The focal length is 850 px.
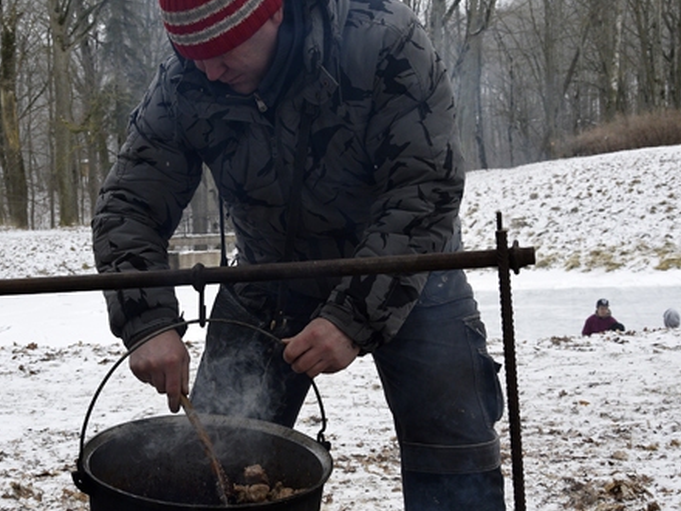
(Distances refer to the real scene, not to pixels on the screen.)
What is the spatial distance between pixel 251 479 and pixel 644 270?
40.8ft

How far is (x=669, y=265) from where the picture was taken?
45.0 feet

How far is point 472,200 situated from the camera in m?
18.8

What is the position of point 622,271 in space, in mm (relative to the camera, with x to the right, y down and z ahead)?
(4418, 253, 13904)

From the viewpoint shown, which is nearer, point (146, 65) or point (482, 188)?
point (482, 188)

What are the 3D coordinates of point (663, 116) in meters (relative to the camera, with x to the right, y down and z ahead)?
(7.42, -3.22, 20.51)

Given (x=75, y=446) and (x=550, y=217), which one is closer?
(x=75, y=446)

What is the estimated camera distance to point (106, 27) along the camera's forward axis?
3033 centimetres

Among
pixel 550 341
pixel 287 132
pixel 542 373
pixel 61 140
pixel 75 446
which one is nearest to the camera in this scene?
pixel 287 132

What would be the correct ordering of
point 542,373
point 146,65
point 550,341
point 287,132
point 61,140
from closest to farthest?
point 287,132 → point 542,373 → point 550,341 → point 61,140 → point 146,65

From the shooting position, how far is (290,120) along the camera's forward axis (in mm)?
2390

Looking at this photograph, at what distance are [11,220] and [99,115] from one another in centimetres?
435

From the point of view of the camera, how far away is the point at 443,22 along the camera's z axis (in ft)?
74.1

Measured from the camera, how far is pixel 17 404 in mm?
6062

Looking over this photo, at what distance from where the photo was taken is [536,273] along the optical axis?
47.3 ft

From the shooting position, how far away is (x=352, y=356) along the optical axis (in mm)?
2120

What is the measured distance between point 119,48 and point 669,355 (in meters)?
26.2

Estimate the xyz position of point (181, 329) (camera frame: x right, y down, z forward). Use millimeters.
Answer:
(-449, 208, 2364)

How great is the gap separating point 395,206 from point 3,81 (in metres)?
23.5

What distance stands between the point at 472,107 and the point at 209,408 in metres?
27.4

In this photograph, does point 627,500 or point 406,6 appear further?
point 627,500

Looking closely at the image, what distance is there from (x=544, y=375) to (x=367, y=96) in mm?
5295

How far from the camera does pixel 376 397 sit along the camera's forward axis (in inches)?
254
